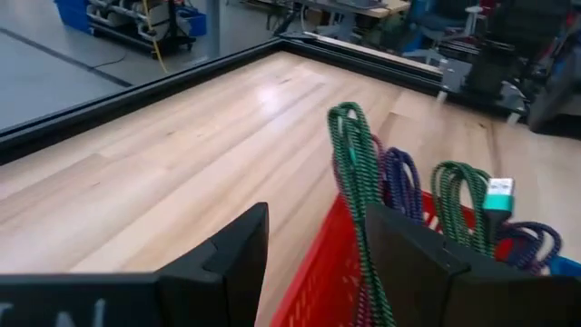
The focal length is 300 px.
Along the tool axis, the red basket near (318,267) sits beyond the tool tip by 0.029 m.
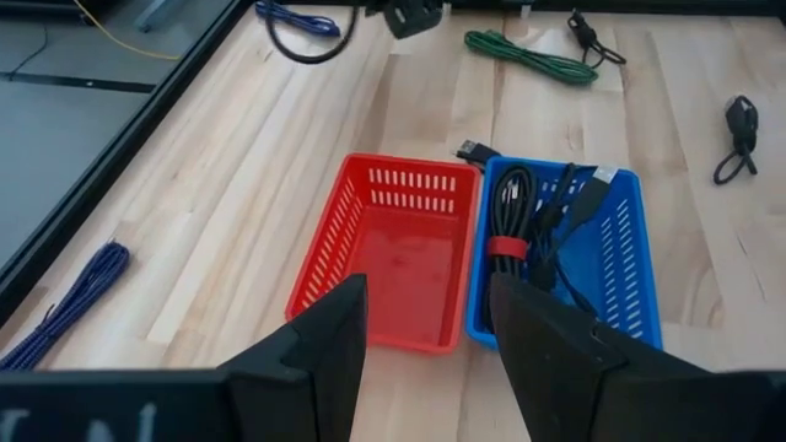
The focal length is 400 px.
Along the tool axis, the blue basket near (625,263) sits beyond the tool tip by 0.162 m.
